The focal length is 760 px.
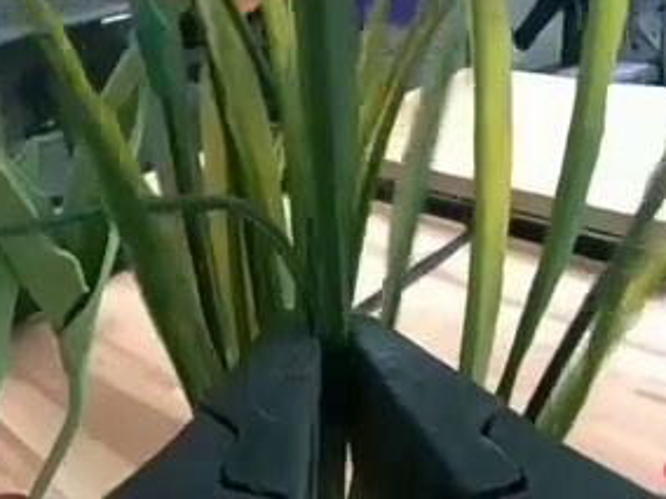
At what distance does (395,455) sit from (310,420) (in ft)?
0.039

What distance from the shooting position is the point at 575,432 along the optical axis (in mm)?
447

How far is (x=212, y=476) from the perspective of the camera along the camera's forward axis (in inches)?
2.44

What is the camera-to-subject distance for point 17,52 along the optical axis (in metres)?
1.023

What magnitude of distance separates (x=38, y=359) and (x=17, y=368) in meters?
0.017

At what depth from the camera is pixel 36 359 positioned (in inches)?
21.63

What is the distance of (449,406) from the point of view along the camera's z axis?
0.251ft

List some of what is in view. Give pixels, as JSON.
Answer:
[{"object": "green stem", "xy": [324, 66]}]

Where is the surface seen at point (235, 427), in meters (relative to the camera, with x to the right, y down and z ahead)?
(-0.009, 0.016, 0.071)

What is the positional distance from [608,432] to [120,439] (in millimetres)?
284

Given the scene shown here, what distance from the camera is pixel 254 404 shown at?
7.6 centimetres

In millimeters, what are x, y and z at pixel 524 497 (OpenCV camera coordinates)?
(14, 19, 60)

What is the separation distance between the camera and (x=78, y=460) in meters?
0.448

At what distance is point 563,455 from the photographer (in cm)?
6.8

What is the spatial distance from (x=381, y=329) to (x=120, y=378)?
45.7 centimetres
